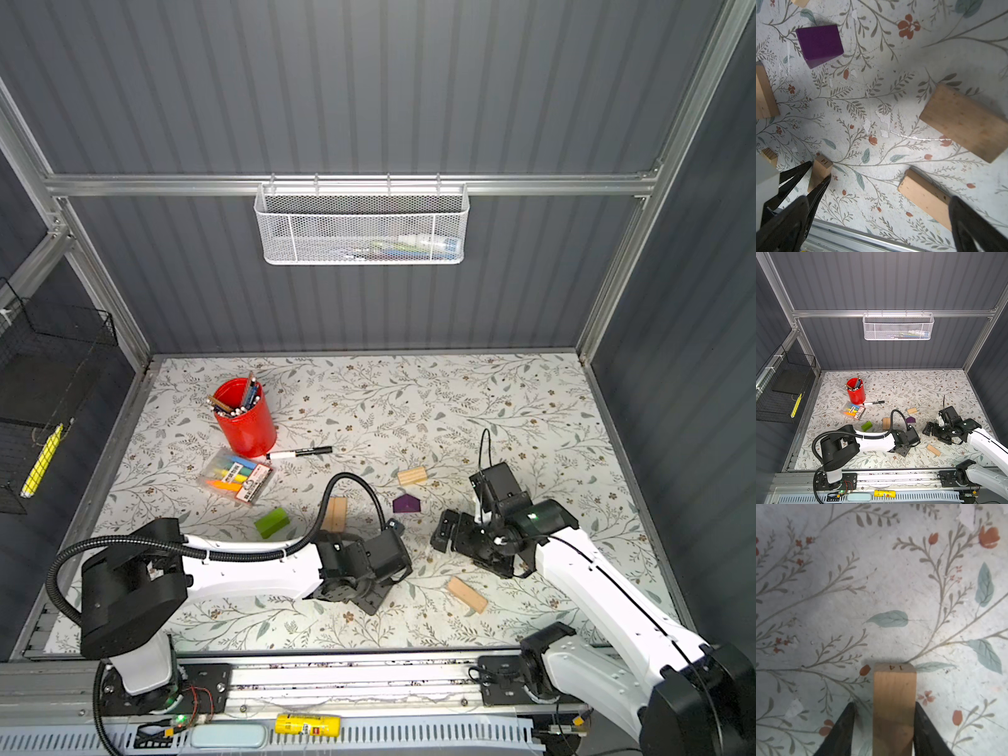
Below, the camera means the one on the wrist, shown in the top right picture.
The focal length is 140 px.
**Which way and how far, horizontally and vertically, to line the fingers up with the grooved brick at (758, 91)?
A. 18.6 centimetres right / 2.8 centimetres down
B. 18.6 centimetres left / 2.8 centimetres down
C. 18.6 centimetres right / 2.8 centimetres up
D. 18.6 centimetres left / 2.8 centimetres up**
D

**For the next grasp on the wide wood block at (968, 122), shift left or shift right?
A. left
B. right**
B

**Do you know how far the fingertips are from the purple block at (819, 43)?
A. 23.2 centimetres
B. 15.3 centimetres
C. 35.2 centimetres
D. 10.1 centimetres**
B

